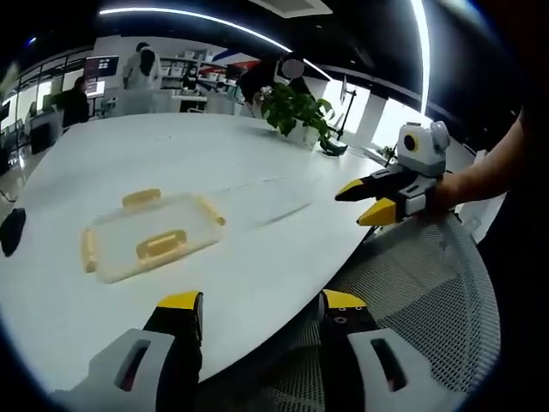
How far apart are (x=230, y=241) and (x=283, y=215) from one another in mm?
119

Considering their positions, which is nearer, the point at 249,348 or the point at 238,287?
the point at 249,348

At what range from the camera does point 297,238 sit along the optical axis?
27.7 centimetres

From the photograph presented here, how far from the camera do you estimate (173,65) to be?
11.751 ft

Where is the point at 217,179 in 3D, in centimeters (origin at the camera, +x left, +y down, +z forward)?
(10.5, -5.8, 35.7)

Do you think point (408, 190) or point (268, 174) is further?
point (268, 174)

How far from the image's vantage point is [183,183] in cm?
31.3

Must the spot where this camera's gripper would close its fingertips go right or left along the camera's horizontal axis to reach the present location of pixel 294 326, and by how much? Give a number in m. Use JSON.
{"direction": "right", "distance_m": 0.029}

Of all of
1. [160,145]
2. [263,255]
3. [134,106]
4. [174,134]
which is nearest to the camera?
[263,255]

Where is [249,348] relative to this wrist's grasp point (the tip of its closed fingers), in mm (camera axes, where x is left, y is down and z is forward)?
(15, 75, 2)

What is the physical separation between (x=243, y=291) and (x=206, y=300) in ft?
0.135

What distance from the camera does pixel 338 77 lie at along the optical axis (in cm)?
475.1

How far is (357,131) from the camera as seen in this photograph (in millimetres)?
5071

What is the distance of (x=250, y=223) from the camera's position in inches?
10.85

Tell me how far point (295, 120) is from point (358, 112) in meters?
5.644

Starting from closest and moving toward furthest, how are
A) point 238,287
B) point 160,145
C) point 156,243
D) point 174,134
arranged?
point 156,243
point 238,287
point 160,145
point 174,134

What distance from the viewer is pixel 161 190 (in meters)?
0.274

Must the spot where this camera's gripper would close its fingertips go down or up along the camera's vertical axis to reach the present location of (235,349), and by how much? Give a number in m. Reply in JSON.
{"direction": "down", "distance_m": 0.074}

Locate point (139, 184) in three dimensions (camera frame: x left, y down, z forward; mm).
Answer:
(236, -42, 268)

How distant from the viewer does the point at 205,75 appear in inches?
170.52

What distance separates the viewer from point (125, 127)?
53.0 cm

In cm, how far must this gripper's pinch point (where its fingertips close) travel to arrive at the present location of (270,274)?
8.8

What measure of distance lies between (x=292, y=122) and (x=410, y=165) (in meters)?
0.697

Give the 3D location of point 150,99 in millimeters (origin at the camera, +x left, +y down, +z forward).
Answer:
(966, -882, 1053)

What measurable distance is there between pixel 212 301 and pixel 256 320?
0.047m

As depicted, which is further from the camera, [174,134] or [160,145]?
[174,134]

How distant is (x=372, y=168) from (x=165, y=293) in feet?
4.142
